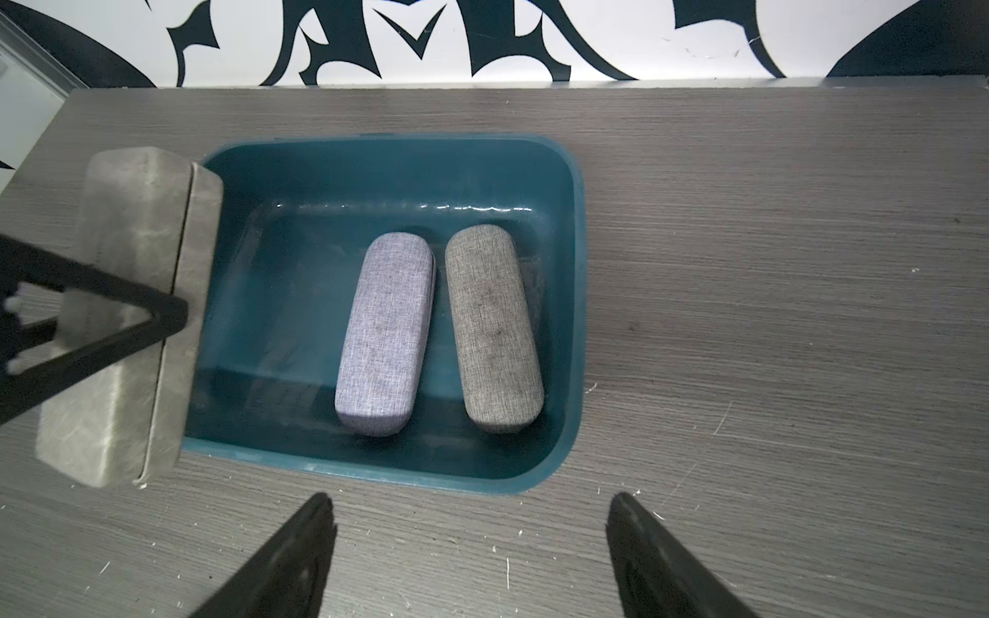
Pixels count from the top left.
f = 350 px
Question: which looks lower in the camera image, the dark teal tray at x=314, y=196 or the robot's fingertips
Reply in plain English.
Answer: In the camera image, the robot's fingertips appear lower than the dark teal tray at x=314, y=196.

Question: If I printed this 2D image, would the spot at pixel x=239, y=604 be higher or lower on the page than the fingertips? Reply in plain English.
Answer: In the 2D image, the spot at pixel x=239, y=604 appears lower than the fingertips.

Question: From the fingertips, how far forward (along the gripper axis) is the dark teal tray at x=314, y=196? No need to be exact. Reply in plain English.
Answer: To be level with the dark teal tray at x=314, y=196, the gripper must still advance 12 inches.

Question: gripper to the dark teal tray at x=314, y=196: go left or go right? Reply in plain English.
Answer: To bring the tool in line with the dark teal tray at x=314, y=196, nudge it left.

